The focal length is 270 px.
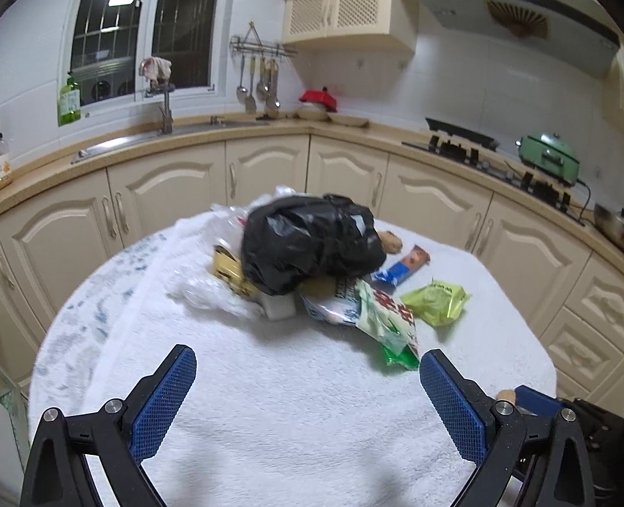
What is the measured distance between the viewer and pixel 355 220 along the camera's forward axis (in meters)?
0.274

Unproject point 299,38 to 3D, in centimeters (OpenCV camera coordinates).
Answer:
(-7.7, -139.2, 136.8)

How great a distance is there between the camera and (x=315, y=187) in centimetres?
135.3

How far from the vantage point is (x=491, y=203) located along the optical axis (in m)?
0.800

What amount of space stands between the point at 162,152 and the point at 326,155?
0.730 m

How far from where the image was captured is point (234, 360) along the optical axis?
227 mm

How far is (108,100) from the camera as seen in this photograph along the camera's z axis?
3.193 feet

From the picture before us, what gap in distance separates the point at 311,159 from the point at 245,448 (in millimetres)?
1296

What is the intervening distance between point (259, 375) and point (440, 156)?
1.000 metres

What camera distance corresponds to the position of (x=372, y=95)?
5.079 feet

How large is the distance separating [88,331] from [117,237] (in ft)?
2.352

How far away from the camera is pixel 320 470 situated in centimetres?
14.8

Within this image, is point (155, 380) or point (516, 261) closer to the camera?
point (155, 380)

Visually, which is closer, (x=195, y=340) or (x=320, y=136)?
(x=195, y=340)

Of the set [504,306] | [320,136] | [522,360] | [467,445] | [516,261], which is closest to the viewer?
[467,445]

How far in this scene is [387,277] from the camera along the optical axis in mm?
333

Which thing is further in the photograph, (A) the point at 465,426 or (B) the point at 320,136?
(B) the point at 320,136

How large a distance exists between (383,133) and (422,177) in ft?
1.984

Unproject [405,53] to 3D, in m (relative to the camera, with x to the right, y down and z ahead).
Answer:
(0.563, -1.226, 1.275)

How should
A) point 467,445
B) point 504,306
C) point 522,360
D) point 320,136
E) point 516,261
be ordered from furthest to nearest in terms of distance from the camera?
point 320,136 > point 516,261 > point 504,306 > point 522,360 > point 467,445

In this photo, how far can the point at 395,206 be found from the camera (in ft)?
3.564

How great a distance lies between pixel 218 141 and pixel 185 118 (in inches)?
23.64

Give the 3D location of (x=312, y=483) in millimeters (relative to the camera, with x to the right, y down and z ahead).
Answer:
(1, 154, 138)
